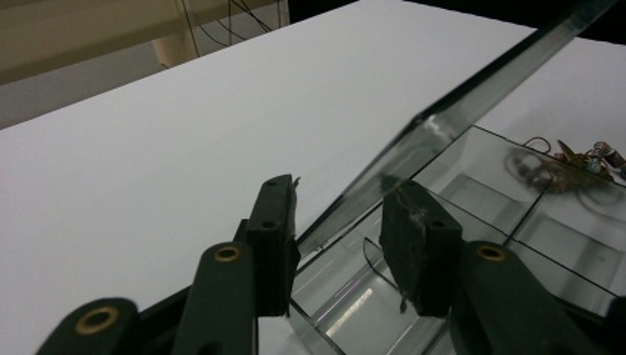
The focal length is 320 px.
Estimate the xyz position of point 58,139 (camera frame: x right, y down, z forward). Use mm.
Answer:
(-256, -38, 320)

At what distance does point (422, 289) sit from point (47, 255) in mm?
252

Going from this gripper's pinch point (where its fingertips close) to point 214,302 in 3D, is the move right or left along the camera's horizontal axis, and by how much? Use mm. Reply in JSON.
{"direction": "left", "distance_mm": 26}

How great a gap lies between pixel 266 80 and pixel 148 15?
3.495 ft

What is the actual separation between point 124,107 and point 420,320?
0.370 metres

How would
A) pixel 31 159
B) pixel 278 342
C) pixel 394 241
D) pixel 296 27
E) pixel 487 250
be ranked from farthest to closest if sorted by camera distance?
pixel 296 27 > pixel 31 159 > pixel 278 342 > pixel 394 241 > pixel 487 250

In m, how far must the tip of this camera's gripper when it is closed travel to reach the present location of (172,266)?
0.148

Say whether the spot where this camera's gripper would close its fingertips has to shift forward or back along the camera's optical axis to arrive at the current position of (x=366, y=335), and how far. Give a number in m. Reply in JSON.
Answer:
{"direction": "forward", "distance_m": 0.059}

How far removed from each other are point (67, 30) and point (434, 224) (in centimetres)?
139.3

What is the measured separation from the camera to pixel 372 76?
0.409 metres

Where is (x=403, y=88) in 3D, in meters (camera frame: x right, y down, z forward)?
(0.109, -0.108, 0.386)

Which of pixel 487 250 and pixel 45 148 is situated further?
pixel 45 148

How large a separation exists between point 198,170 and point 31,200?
0.131m

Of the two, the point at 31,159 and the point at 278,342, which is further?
the point at 31,159

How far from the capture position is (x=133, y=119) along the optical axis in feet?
1.134

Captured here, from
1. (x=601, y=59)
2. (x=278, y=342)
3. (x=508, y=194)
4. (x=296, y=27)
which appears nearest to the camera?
(x=278, y=342)

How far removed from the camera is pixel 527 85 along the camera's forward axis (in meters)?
0.376

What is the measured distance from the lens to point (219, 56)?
1.518ft

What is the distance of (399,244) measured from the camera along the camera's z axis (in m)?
0.087

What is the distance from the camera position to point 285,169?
279 millimetres

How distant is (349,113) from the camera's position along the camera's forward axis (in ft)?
1.134

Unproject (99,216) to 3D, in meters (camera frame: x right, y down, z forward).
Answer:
(-0.162, 0.029, 0.242)

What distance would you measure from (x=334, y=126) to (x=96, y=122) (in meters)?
0.256

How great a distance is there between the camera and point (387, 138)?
0.310 metres

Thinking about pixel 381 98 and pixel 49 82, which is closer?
pixel 381 98

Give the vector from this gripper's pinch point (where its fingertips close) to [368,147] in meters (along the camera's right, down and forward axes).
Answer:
(0.042, -0.036, 0.187)

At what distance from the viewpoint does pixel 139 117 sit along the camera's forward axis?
34.7cm
